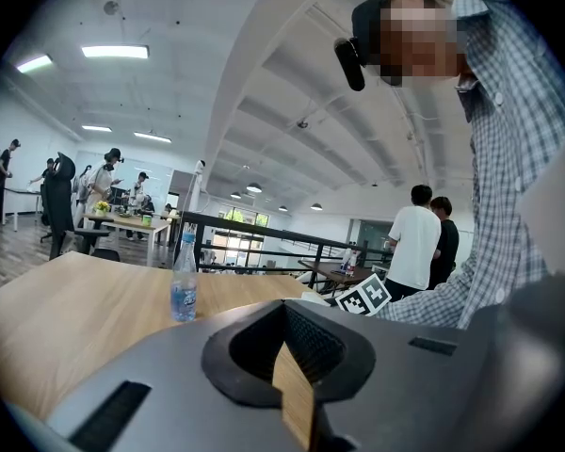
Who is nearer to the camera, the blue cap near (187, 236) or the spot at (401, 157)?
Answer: the blue cap near (187, 236)
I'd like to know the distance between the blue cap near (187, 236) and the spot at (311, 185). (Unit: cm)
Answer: 634cm
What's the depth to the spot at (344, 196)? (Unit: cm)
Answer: 546cm
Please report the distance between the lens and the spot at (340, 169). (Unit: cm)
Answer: 440cm
